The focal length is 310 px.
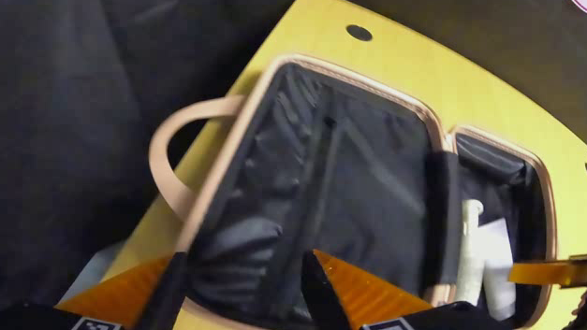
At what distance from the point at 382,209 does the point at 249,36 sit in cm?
55.8

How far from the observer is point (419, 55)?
53.5 centimetres

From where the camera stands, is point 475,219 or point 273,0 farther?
point 273,0

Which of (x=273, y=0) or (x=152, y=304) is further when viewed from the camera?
(x=273, y=0)

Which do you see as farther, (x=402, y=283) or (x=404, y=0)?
(x=404, y=0)

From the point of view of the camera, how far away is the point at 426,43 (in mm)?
571

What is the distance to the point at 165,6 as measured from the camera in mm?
434

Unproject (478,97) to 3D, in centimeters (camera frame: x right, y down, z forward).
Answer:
(38.7, -13.7, 52.3)

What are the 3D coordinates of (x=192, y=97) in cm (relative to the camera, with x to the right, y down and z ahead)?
(-21.6, -16.1, 60.9)

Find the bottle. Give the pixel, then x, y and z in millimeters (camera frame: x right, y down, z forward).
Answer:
(470,243), at (211, 112, 302)

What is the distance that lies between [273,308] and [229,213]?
0.301 ft

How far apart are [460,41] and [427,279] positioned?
586 millimetres

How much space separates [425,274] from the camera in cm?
25.0

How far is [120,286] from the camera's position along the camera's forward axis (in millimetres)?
98

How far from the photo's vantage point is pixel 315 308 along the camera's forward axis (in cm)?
11.6

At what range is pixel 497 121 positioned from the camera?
0.502 meters

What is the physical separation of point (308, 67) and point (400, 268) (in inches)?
10.42

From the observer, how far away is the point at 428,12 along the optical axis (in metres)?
0.515
